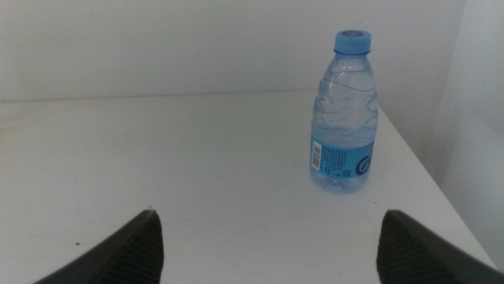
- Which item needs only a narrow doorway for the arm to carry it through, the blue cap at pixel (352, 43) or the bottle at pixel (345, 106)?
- the blue cap
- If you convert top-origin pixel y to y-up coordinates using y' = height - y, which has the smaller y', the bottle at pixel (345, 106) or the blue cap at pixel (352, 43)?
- the bottle
